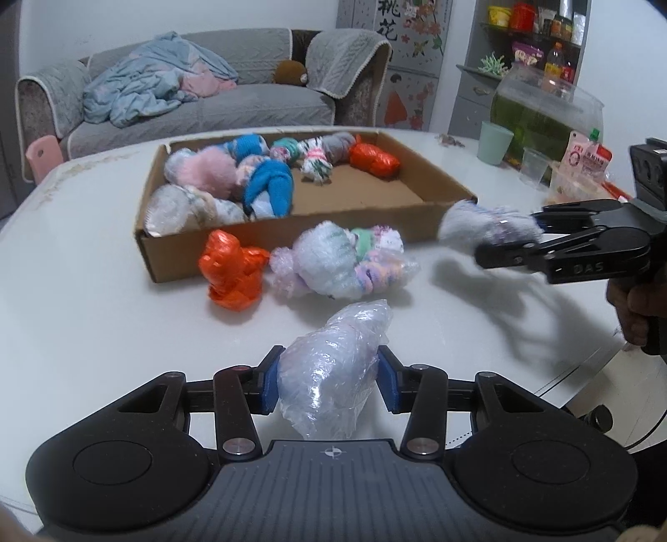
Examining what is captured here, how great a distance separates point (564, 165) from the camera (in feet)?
1.464

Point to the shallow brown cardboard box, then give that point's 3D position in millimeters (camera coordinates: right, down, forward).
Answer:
(281, 232), at (-39, -40, 234)

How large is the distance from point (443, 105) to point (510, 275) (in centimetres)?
165.6

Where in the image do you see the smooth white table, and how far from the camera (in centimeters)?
[104,313], 19.6 centimeters

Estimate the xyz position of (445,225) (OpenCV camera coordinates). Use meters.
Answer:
(0.086, -0.046, 0.227)

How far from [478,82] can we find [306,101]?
2.968ft

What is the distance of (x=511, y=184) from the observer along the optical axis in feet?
1.668

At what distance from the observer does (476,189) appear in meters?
0.447

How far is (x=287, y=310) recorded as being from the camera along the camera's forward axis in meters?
0.223

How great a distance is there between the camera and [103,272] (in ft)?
0.744

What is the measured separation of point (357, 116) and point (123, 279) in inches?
52.69

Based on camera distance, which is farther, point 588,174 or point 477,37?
point 477,37

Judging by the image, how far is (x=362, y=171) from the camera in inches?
16.25

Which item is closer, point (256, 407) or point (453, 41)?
point (256, 407)

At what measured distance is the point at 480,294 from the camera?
10.17 inches

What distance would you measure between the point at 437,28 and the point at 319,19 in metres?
0.704

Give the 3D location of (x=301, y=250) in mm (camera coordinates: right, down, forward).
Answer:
(-20, -21, 193)

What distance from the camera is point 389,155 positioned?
0.397 meters

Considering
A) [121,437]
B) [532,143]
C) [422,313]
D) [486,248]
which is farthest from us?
[532,143]
